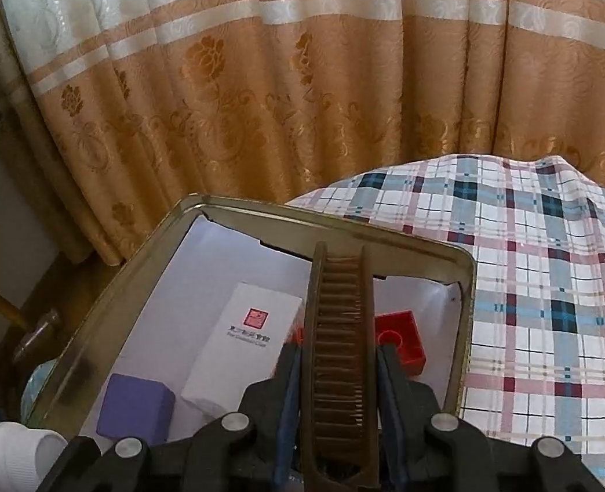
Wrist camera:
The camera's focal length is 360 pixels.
What is the direct line distance between the brown comb near (341, 366) and the tray near (465, 326) in m?
0.086

State how much farther from the camera point (44, 366) is than the brown comb near (341, 366). Answer in m.
0.542

depth of the plaid tablecloth near (591, 326)
Answer in m.
0.178

Let me know how far beyond the tray near (465, 326) point (396, 290) sits along the viewing direction. Answer in m.
0.059

Ranking point (321, 393) and point (536, 263) by distance from the camera, which comes out farther?
point (536, 263)

please estimate depth for point (124, 206)
Answer in m.
0.856

What depth would a depth sensor at the camera report for point (368, 432) in m?
0.094

